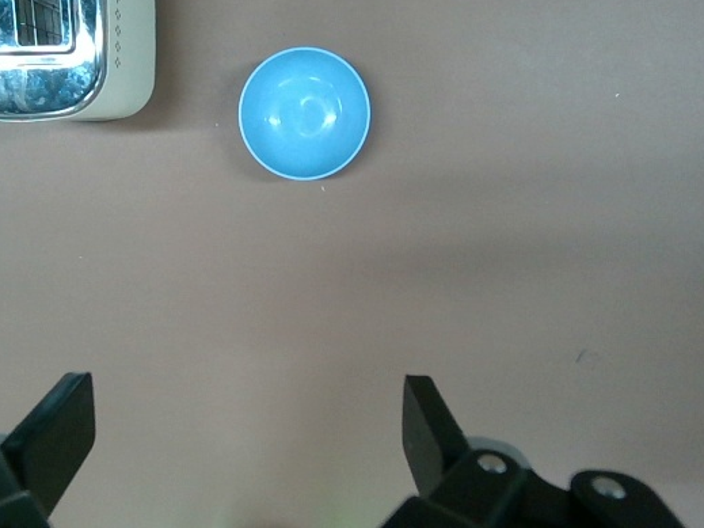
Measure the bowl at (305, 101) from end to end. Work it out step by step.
Physical size ≈ 13.7 cm
Edges: (304, 48), (304, 179)
Size in the image = 179 - 48 = 131 px
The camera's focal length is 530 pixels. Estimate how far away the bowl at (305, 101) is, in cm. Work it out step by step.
Depth = focal length · physical size / size in the image = 530 · 13.7 / 131 = 55.4 cm
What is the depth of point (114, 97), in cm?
46.9
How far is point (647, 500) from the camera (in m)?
0.093
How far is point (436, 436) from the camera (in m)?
0.117
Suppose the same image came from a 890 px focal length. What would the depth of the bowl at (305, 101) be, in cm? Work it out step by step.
Depth = focal length · physical size / size in the image = 890 · 13.7 / 131 = 93.1 cm
